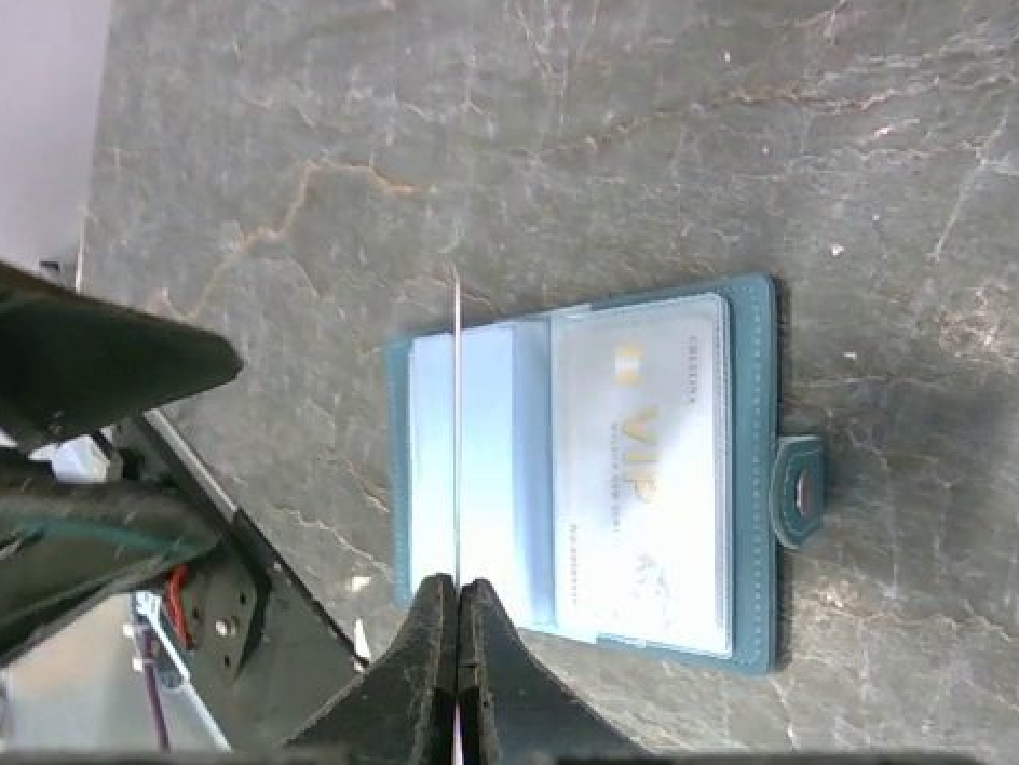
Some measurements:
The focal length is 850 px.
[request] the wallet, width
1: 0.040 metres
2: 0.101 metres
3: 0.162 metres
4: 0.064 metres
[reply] 2
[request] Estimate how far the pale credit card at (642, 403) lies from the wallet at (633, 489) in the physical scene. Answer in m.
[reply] 0.025 metres.
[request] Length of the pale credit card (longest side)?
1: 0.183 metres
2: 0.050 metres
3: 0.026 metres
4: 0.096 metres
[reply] 4
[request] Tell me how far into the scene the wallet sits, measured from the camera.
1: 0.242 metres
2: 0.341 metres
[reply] 1
